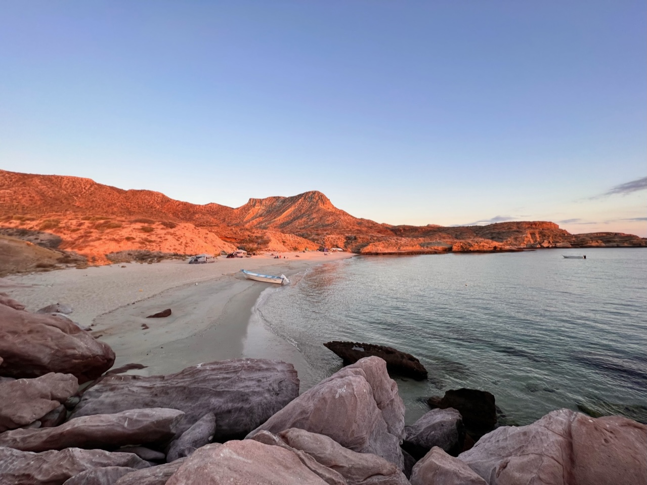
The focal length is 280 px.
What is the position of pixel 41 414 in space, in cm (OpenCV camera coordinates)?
(-515, 316, 507)

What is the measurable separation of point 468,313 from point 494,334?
13.0 feet

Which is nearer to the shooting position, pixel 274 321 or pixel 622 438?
pixel 622 438

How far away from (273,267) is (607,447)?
42.6m

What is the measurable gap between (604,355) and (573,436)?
11.5 metres

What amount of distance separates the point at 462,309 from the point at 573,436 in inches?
661

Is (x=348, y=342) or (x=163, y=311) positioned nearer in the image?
(x=348, y=342)

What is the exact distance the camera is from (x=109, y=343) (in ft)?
34.1

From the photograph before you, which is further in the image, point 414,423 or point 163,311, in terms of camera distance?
point 163,311

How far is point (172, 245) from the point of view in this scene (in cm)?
5162

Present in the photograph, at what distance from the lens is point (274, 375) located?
23.0 ft

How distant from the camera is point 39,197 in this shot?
73359mm

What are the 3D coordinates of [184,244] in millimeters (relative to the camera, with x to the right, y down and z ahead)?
(-26787, 509, 53747)

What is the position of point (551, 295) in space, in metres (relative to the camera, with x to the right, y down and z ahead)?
(20.24, 4.76, 24.61)

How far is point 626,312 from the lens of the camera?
18.5 metres

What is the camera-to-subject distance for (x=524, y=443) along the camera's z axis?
4.27m

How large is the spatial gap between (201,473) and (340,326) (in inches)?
529

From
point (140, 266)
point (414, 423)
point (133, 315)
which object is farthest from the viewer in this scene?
point (140, 266)

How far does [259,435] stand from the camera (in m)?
3.59

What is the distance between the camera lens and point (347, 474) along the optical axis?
3552mm

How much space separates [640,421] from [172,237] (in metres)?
59.7

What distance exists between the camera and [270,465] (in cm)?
281

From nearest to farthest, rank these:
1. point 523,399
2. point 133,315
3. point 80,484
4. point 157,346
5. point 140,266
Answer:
1. point 80,484
2. point 523,399
3. point 157,346
4. point 133,315
5. point 140,266
